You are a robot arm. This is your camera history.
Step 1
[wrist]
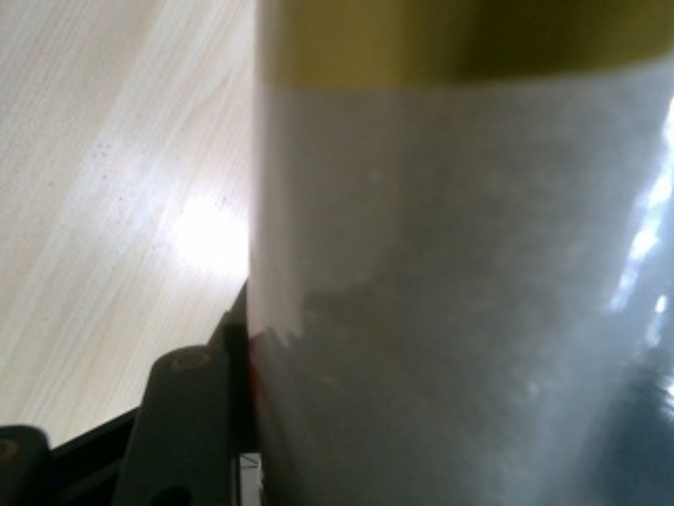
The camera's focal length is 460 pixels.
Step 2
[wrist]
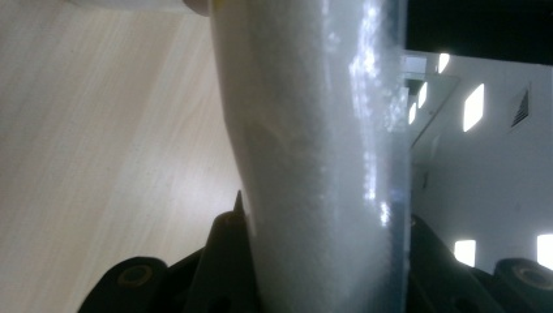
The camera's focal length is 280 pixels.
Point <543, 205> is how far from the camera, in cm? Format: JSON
{"result_cm": 159.3}

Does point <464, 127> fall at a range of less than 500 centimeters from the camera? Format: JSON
{"result": true}

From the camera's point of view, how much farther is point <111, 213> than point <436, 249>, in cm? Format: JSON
{"result_cm": 14.1}

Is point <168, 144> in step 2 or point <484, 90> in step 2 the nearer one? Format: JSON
{"result": "point <168, 144> in step 2"}

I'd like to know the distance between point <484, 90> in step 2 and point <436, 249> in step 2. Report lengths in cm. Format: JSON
{"result_cm": 238.0}

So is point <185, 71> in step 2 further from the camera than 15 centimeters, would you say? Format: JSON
{"result": true}

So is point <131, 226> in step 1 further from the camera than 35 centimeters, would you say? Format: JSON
{"result": false}

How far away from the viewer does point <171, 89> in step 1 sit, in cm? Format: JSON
{"result_cm": 23.3}

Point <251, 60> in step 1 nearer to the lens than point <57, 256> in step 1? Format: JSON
{"result": false}

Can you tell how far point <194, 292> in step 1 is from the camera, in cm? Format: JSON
{"result_cm": 33.3}

